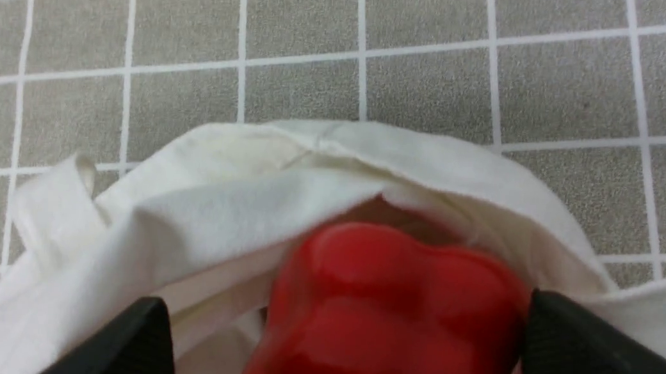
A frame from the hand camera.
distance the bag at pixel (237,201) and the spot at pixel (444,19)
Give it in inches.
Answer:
5.0
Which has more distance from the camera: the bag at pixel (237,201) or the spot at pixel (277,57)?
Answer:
spot at pixel (277,57)
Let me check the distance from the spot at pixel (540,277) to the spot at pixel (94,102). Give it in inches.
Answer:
7.5
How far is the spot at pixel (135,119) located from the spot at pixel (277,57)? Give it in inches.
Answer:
2.6
